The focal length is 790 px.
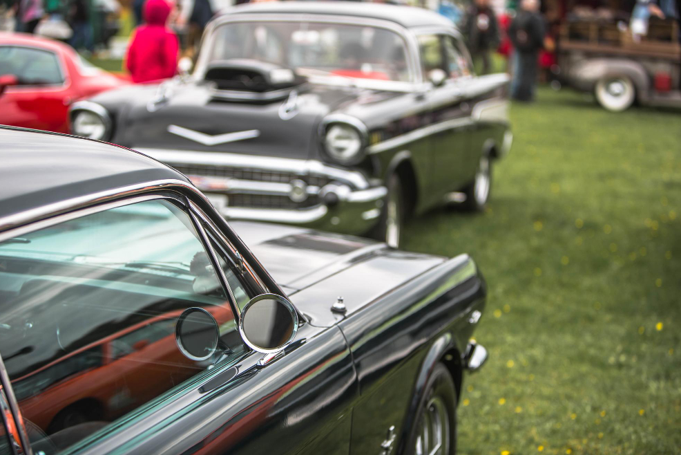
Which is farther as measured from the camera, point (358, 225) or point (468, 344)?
point (358, 225)

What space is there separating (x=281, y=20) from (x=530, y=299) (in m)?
2.89

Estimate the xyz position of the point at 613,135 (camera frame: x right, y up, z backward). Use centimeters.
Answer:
(432, 146, -1249)

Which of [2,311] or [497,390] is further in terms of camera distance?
[497,390]

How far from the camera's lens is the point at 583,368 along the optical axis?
14.1 feet

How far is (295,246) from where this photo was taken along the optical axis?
9.52ft

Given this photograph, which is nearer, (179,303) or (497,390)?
(179,303)

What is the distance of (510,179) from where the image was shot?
9297 mm

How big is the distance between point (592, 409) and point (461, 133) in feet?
11.0

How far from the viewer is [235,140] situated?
16.8 ft

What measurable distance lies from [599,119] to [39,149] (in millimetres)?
13639

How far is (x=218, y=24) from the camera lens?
6.43 meters

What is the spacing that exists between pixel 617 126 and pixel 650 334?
926cm

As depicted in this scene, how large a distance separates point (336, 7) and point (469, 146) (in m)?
1.72

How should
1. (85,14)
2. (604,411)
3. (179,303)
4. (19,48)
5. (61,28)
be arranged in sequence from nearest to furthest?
1. (179,303)
2. (604,411)
3. (19,48)
4. (61,28)
5. (85,14)

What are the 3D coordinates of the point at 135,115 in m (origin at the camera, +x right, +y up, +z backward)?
(-1.39, 0.76, -5.36)

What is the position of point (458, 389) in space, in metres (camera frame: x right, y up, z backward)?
(0.46, -0.62, -3.04)

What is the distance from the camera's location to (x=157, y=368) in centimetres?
184

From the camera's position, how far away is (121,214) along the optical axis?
266 cm

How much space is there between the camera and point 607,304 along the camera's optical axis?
5.30 m

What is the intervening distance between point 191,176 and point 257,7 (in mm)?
1961

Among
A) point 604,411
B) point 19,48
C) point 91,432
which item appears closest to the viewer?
point 91,432

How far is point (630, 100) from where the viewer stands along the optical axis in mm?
14913
